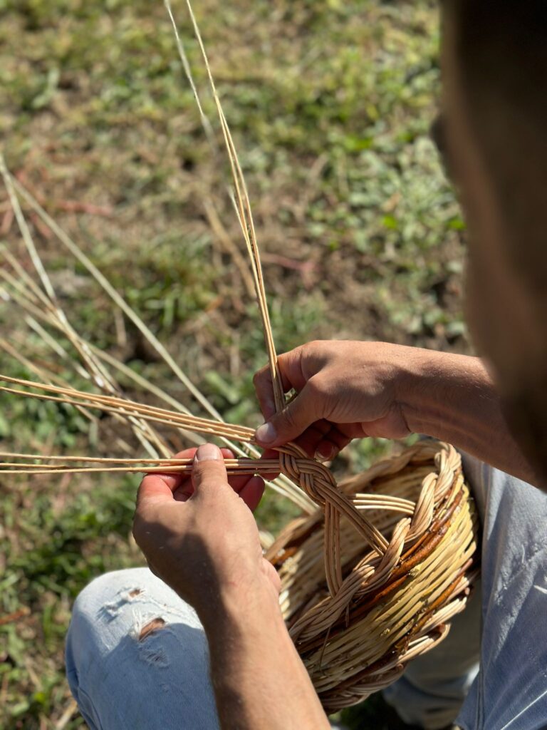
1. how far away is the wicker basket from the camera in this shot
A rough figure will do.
996 mm.
